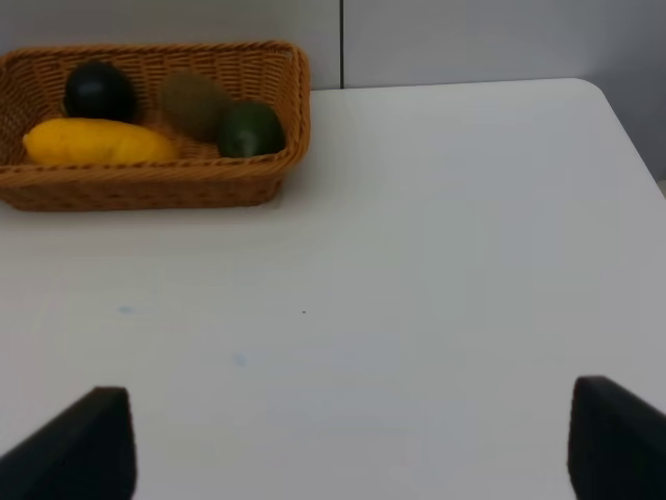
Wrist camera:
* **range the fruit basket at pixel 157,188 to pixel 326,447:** 240 millimeters
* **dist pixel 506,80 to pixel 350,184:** 224 millimeters
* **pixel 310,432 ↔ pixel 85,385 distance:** 148 millimeters
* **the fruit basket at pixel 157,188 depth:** 485 millimeters
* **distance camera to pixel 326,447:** 367 millimeters
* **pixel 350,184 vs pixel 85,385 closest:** pixel 85,385
